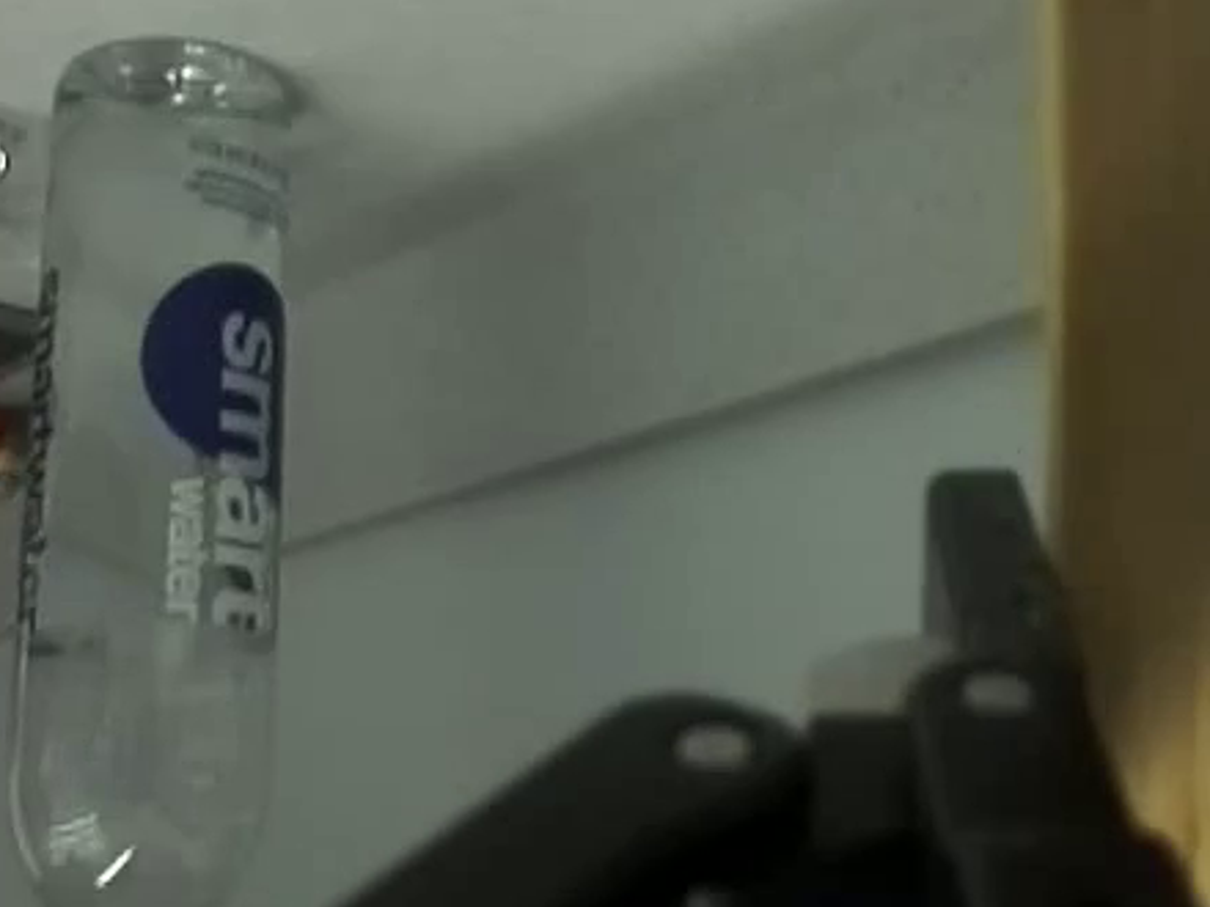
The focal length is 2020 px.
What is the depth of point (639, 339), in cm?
66.9
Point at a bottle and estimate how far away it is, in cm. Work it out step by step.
Location: (152, 435)
Opposite edges: (27, 532), (277, 544)
Size in pixels = sqrt((277 - 27)**2 + (544 - 532)**2) = 250 px
Physical size ~ 6.9 cm
Depth = focal length * physical size / size in pixels = 2020 * 6.9 / 250 = 55.8 cm
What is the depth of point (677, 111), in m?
0.657
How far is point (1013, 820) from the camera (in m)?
0.108
